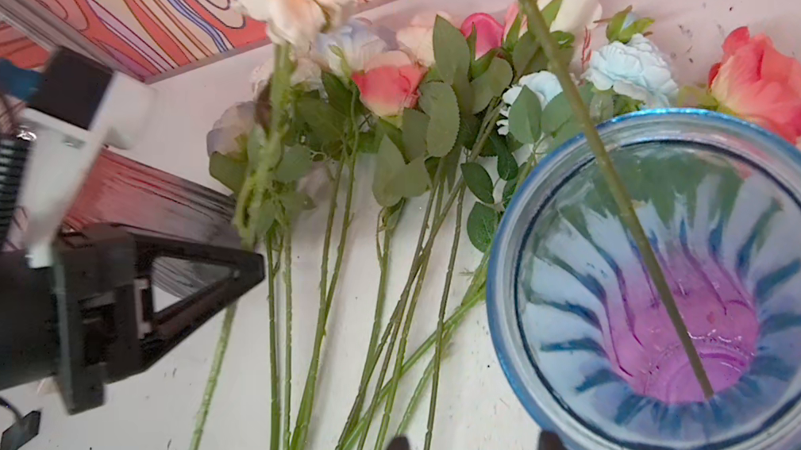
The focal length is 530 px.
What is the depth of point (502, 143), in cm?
45.1
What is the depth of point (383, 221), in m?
0.48
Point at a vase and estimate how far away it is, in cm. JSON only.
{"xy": [745, 217], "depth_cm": 16.2}
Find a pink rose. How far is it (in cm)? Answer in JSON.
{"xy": [756, 75], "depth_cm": 34.0}
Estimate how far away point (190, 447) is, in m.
0.47
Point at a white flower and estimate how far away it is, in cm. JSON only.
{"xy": [629, 69], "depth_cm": 37.3}
